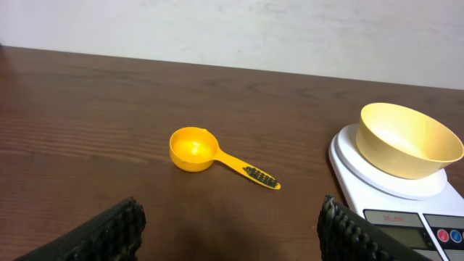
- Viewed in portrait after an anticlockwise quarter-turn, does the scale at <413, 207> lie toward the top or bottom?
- top
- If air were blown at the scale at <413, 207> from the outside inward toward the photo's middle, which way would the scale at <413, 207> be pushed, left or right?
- left
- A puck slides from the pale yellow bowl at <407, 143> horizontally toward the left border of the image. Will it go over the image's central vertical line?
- yes
